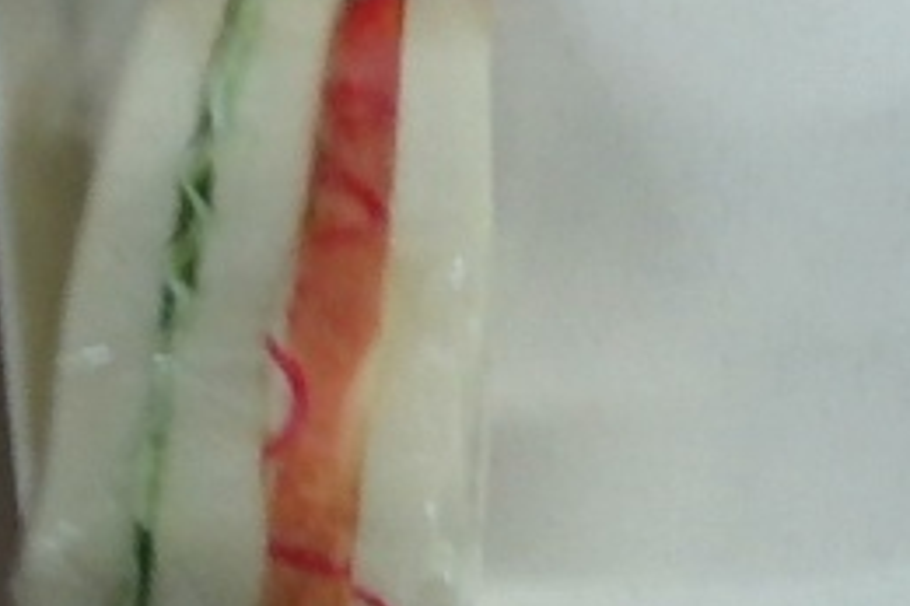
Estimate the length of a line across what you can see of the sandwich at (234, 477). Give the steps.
Physical size: about 4.3 cm
Edges: (48, 458), (473, 503)
Size in pixels = sqrt((473 - 48)^2 + (503 - 458)^2) = 427 px
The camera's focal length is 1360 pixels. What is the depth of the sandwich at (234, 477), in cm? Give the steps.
Depth = focal length * physical size / size in pixels = 1360 * 4.3 / 427 = 13.7 cm
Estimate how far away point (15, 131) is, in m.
0.203
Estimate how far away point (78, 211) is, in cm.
20.8
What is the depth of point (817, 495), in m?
0.218
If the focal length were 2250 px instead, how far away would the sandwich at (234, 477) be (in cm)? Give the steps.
Depth = focal length * physical size / size in pixels = 2250 * 4.3 / 427 = 22.7 cm
